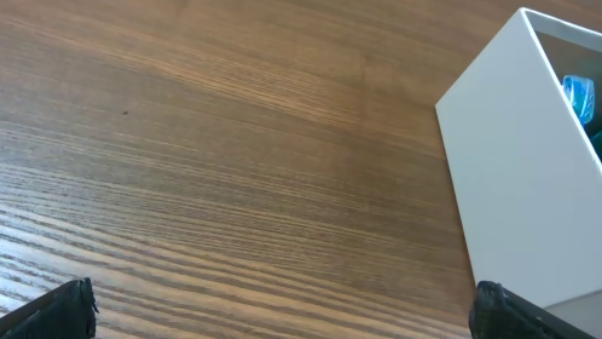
Depth of the point at [285, 294] from the viewer?
[1] 0.037 meters
[2] 0.215 meters
[3] 0.067 meters
[4] 0.120 meters
2
how far away is the point at [290, 246] from the camera in this shot
[1] 1.681 meters
[2] 0.449 meters
[3] 0.232 meters
[4] 0.869 meters
3
how far away is the point at [230, 291] from the camera in this shot
[1] 0.688 meters
[2] 0.378 meters
[3] 0.114 meters
[4] 0.207 meters
4
The point at [42, 329] is how far from the camera?
[1] 0.030 meters
[2] 0.019 meters
[3] 0.075 meters
[4] 0.047 meters
3
At what distance from the camera does the point at [544, 92] appear?
[1] 0.228 meters
[2] 0.416 meters
1
Checking: how far is the point at [404, 74] from my camera right now?
[1] 0.733 meters
[2] 0.361 meters
[3] 0.514 meters
2
